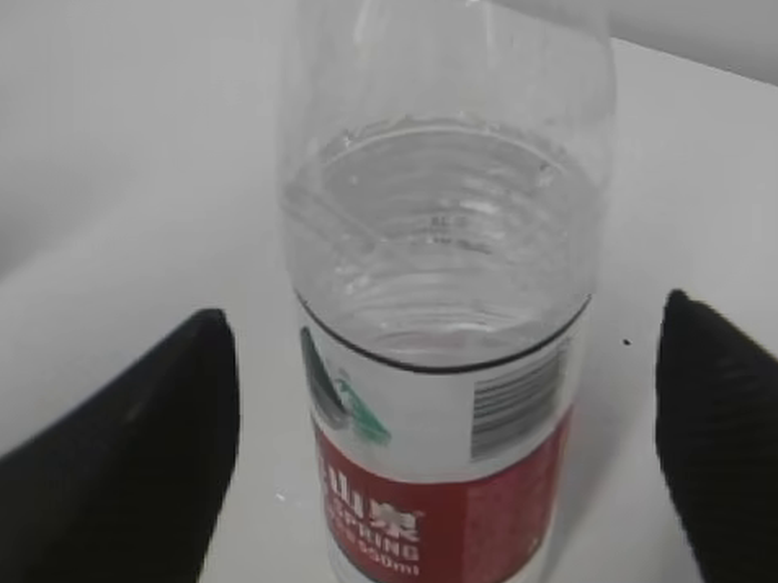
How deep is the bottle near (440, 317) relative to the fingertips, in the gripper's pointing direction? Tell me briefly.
Looking down the gripper's axis, the fingertips are behind the bottle near (440, 317) by 1.4 cm.

